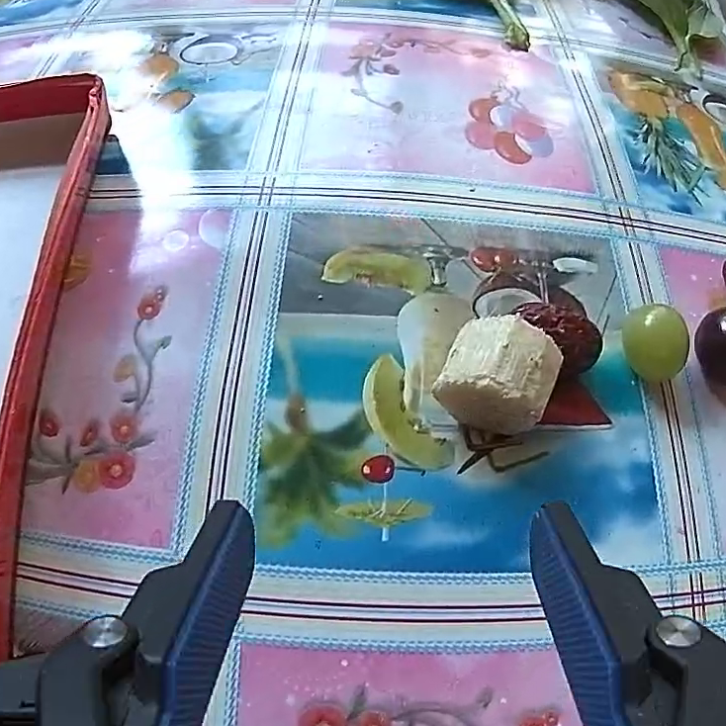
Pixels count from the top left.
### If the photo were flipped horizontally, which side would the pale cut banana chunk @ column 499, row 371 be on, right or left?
Left.

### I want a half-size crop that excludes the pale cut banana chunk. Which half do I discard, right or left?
Right.

